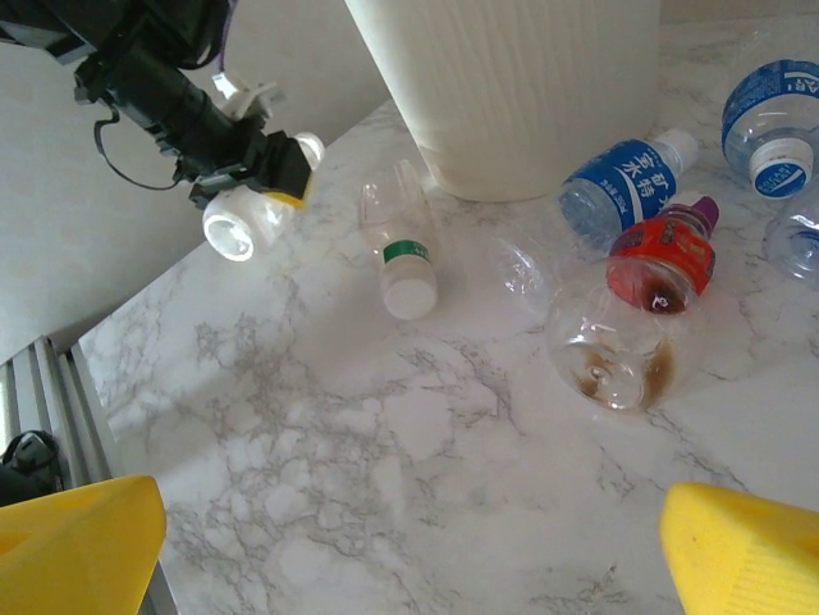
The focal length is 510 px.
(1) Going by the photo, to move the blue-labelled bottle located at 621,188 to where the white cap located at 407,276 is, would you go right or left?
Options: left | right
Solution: left
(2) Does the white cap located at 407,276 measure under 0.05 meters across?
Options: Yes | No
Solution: Yes
